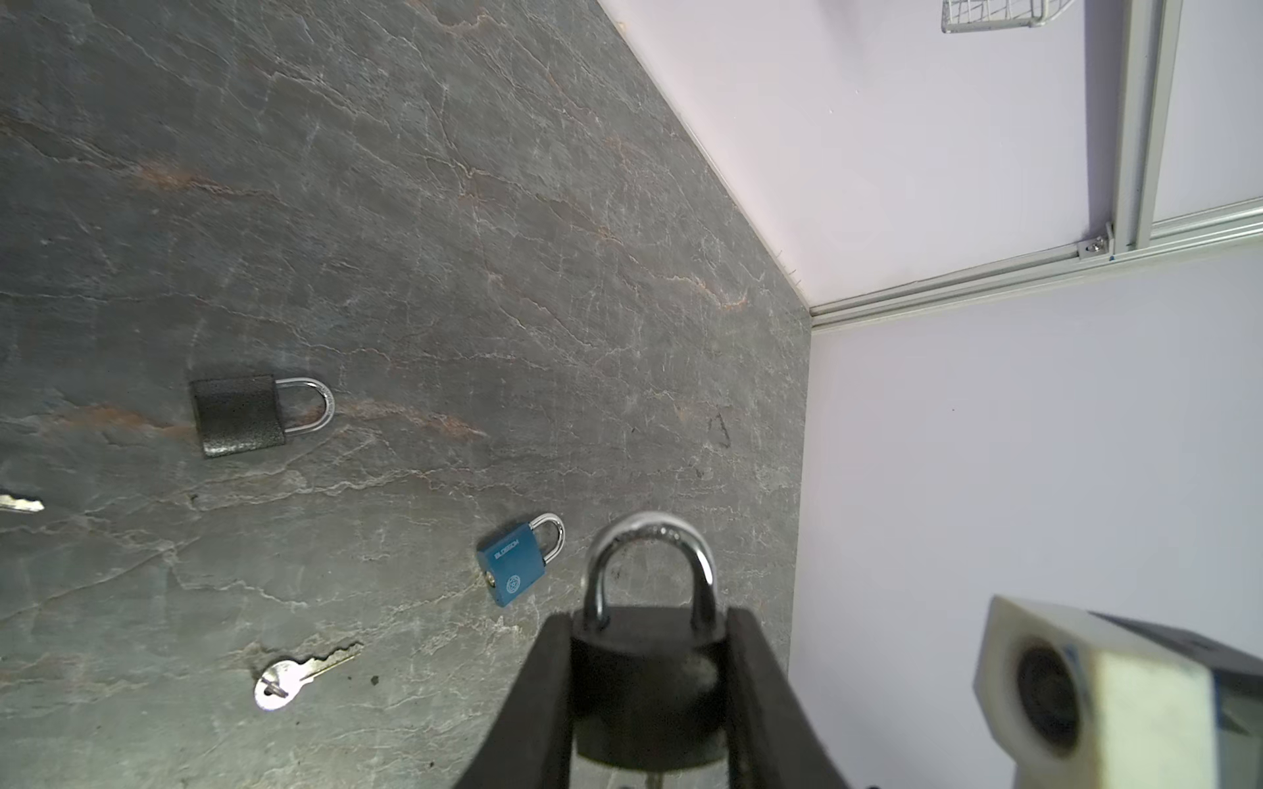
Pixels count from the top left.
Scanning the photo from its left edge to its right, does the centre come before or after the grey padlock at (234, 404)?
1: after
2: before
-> 1
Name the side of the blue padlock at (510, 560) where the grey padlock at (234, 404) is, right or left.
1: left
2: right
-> 1
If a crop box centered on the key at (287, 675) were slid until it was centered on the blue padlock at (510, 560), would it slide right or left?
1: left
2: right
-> 2
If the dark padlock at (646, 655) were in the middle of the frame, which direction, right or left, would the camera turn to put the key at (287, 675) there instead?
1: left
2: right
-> 1
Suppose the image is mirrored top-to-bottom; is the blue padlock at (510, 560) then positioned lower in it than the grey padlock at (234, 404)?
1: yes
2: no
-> 2
